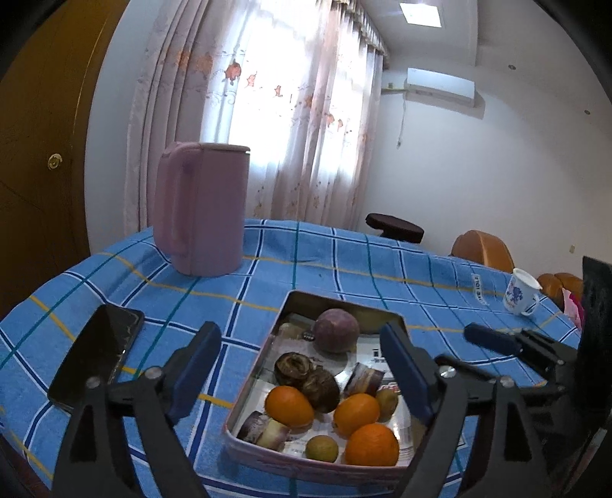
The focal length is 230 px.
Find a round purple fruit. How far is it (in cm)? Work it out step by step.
Location: (336, 335)
Edges: (326, 354), (344, 309)
Span in the image = √((344 − 326)² + (354 − 309)²) = 48 px
Real span ≈ 5.3 cm
Distance from the camera = focal length × real span ÷ span in the image = 230 × 5.3 ÷ 48 = 25.4 cm
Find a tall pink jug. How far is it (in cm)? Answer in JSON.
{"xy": [201, 209], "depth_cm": 32.2}
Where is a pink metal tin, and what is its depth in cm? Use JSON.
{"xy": [244, 446], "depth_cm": 10.6}
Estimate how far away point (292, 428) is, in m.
0.16
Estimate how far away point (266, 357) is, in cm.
22.3
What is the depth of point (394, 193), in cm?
243.3
